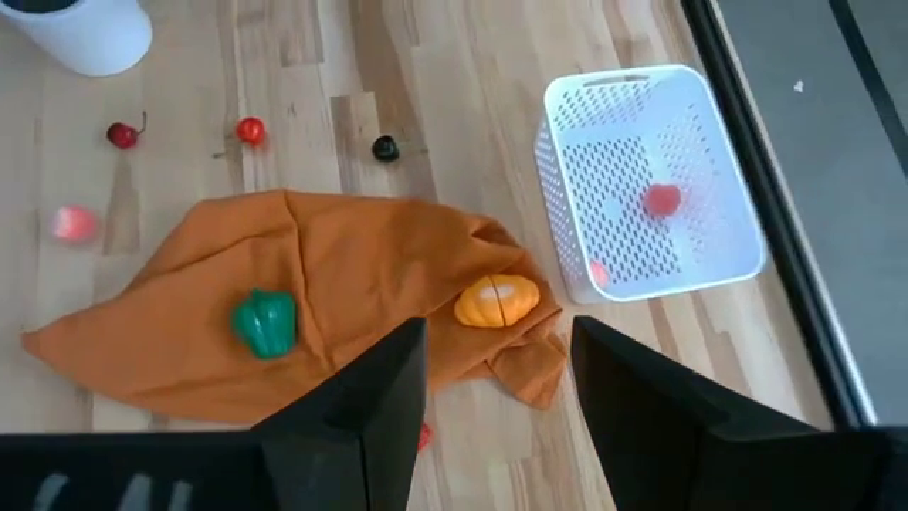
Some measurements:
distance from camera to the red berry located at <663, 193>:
431 mm.
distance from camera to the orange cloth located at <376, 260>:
416 mm.
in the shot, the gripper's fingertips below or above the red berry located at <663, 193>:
Below.
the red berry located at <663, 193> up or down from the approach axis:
Down.
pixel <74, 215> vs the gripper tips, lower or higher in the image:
Higher.
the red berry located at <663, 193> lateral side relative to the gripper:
Right.
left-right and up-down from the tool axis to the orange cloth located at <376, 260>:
Left: 90 mm, down: 94 mm.
